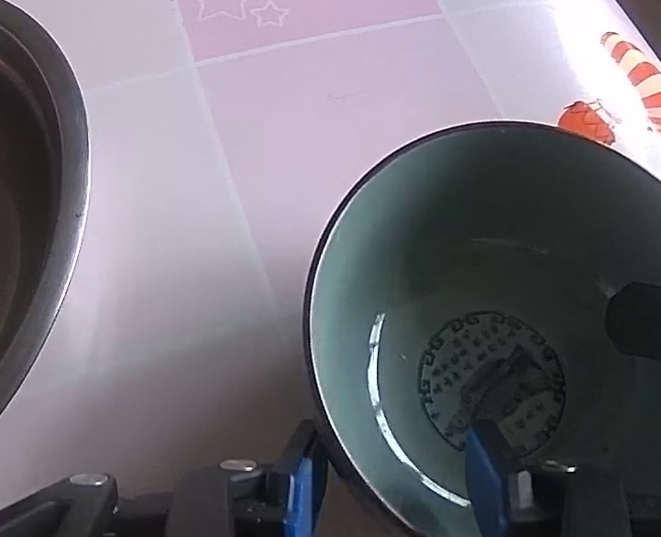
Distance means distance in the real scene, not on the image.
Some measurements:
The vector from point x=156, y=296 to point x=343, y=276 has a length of 3 inches.
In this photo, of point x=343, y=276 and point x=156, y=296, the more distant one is point x=156, y=296.
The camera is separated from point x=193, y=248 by 8 inches.
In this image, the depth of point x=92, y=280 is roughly 8 inches.
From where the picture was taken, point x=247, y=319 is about 8 inches away.
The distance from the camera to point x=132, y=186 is 8 inches.
